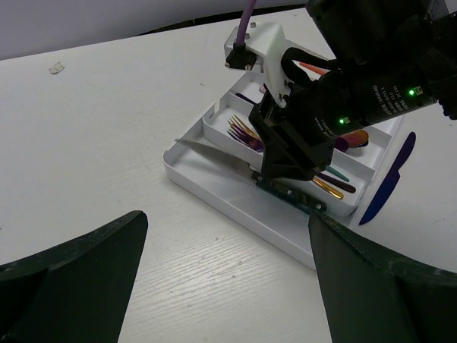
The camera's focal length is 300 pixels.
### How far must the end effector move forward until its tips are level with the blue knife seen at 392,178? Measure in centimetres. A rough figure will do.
Approximately 23 centimetres

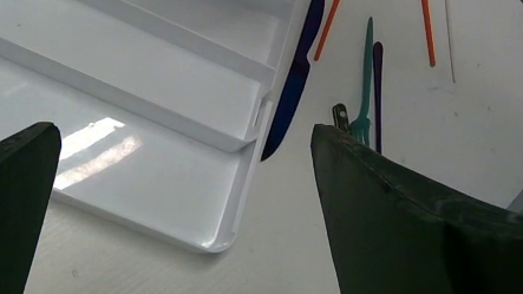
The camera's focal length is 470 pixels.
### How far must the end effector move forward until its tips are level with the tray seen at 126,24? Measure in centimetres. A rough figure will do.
Approximately 23 centimetres

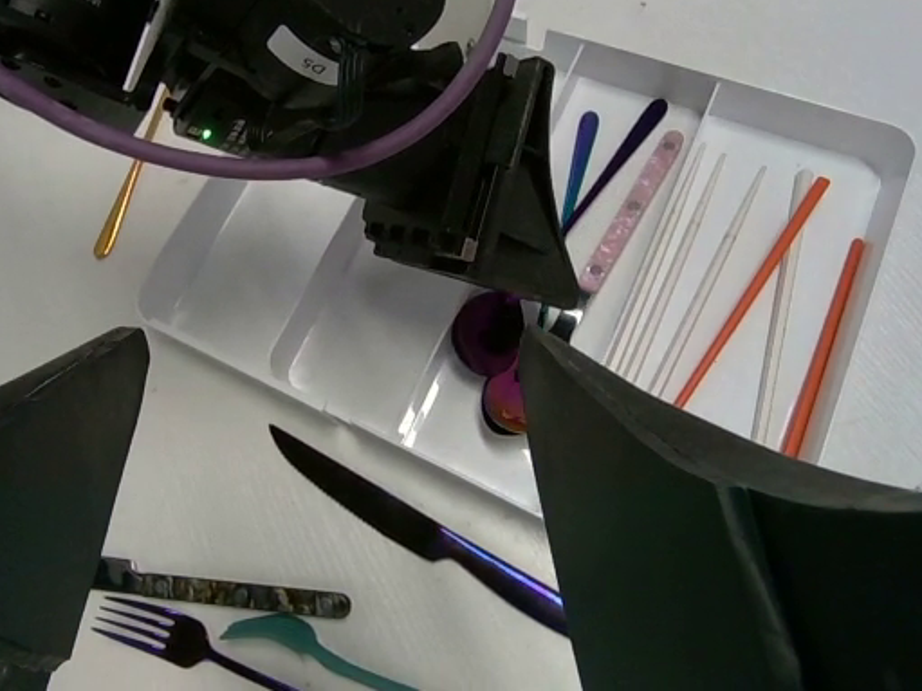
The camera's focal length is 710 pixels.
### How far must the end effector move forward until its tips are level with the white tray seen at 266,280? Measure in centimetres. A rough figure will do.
Approximately 19 centimetres

